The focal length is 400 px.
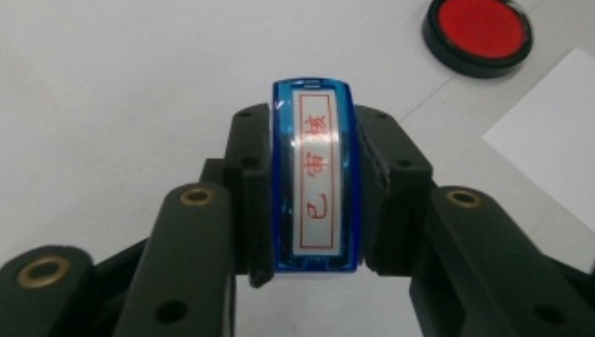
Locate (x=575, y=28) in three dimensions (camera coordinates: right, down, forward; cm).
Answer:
(19.4, -9.8, 28.4)

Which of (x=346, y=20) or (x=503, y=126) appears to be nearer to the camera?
(x=503, y=126)

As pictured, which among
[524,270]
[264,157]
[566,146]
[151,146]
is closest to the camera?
[524,270]

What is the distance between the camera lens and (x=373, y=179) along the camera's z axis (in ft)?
0.296

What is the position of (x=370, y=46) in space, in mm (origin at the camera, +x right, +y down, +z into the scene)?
(46, -78, 258)

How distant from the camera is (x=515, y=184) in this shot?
8.84 inches

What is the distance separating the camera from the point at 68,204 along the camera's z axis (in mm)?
192

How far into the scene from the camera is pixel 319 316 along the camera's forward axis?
183mm

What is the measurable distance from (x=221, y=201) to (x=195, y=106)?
0.159 meters

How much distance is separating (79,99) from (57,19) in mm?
64

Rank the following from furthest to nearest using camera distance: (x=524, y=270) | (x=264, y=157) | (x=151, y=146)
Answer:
1. (x=151, y=146)
2. (x=264, y=157)
3. (x=524, y=270)

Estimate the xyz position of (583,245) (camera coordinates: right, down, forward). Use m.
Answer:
(0.151, 0.041, 0.213)

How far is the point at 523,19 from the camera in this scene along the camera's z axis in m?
0.264

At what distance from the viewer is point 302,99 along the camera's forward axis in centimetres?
10.0

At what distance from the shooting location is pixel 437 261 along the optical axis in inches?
3.12

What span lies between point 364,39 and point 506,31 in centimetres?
9.1

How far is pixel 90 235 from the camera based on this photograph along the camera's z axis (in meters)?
0.186

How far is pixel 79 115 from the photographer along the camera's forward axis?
0.214m

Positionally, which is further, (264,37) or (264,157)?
(264,37)

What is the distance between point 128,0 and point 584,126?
0.297 m

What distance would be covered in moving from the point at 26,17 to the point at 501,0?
1.007 feet

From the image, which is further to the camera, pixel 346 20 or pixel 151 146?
pixel 346 20
